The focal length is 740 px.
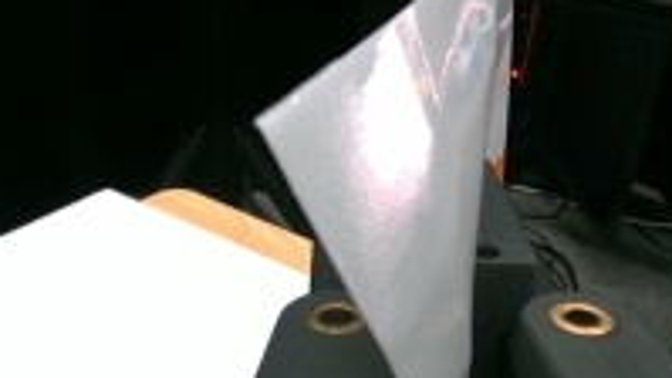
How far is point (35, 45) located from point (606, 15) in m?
0.91

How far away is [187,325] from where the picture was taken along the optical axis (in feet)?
1.55

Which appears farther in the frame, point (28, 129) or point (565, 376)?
point (28, 129)

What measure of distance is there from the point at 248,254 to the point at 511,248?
470 mm

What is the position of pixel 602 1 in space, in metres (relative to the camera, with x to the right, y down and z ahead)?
(0.370, -0.260, 1.003)

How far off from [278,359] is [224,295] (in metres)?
0.44

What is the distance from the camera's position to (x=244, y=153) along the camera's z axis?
1.63 meters

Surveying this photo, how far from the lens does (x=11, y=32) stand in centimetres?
120.2

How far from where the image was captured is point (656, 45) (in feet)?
4.72

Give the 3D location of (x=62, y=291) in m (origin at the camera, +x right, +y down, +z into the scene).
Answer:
(-0.184, 0.069, 0.501)

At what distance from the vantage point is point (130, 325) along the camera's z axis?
0.47 meters

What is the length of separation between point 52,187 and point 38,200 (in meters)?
0.03

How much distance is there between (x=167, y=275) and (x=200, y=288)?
3.0cm

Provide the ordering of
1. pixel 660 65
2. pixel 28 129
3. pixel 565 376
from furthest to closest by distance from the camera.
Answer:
pixel 660 65, pixel 28 129, pixel 565 376

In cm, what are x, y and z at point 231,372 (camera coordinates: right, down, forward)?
(-6.1, 10.8, 43.6)

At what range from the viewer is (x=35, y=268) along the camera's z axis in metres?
0.52

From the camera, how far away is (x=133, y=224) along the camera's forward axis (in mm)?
577

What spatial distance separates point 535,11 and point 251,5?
2.628 feet

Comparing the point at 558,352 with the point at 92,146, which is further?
the point at 92,146

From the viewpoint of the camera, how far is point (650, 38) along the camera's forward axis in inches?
57.39

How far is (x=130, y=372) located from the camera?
0.43 meters

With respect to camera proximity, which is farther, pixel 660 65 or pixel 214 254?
pixel 660 65

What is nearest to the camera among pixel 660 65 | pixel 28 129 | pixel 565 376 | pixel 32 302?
pixel 565 376
